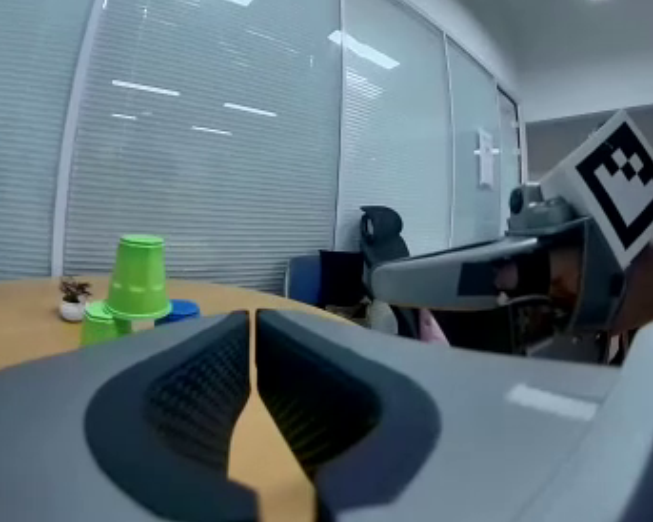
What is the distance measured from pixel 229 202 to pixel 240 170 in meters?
0.13

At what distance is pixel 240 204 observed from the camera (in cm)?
101.7

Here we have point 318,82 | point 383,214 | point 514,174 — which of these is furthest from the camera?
point 514,174

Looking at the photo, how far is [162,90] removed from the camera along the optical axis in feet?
2.40

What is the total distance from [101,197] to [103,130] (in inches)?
8.59

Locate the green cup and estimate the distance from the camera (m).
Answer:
[139, 271], 0.252 m

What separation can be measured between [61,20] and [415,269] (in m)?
1.15

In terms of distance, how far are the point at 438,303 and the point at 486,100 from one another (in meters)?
3.05

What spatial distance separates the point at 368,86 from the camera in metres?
1.33

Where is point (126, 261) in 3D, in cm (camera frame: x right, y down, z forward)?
(-19.5, 1.1, 24.6)

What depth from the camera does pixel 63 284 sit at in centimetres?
42.5

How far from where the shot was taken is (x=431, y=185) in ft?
5.98

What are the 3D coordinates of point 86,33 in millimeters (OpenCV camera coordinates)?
(-730, -672, 494)

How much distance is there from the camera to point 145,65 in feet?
2.19

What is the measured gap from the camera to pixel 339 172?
1288 mm

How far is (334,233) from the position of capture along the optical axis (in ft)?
4.39

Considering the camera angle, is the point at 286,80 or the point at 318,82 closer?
the point at 286,80

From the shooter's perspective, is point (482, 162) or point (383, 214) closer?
point (383, 214)
